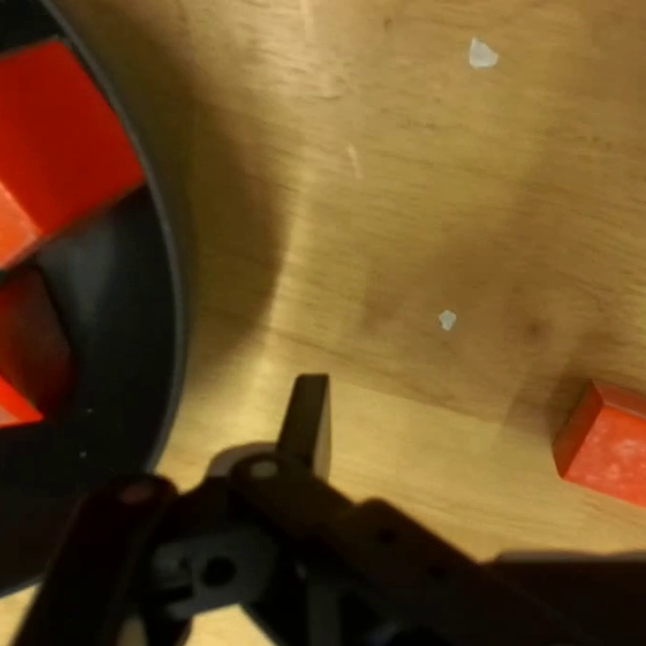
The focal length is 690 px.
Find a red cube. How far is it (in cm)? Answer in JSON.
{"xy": [628, 447], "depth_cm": 19.8}
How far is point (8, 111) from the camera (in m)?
0.147
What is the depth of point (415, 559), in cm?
8.6
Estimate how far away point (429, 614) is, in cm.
7.7
